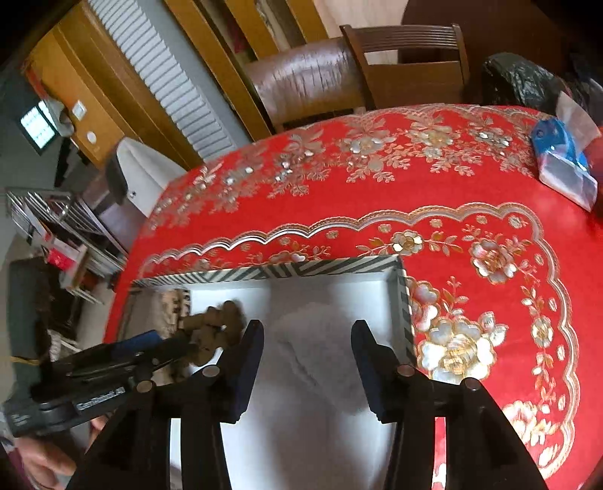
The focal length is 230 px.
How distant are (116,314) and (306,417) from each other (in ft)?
1.22

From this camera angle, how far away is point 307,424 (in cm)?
14.6

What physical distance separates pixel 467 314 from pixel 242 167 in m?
0.39

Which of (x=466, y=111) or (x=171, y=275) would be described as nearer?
(x=171, y=275)

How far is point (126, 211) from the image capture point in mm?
690

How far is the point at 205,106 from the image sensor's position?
0.70 metres

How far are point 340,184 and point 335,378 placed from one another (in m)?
0.21

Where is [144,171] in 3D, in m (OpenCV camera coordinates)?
(-0.529, -0.319, 0.588)

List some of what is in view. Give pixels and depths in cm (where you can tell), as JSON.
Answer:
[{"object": "fluffy scrunchie", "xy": [313, 354], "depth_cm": 17.2}, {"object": "blue packet", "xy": [565, 162]}, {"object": "olive scrunchie", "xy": [219, 324], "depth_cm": 19.3}]

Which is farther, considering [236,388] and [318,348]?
[318,348]

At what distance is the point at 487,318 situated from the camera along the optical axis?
0.452 ft

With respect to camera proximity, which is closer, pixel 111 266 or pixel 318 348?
pixel 318 348

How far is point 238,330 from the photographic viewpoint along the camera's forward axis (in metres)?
0.19

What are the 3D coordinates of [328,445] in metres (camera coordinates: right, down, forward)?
(0.017, 0.129, 0.133)

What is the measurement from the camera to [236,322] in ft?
0.64

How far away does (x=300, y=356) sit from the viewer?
0.17 m

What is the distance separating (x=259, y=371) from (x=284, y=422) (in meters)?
0.05

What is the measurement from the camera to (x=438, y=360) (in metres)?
0.14
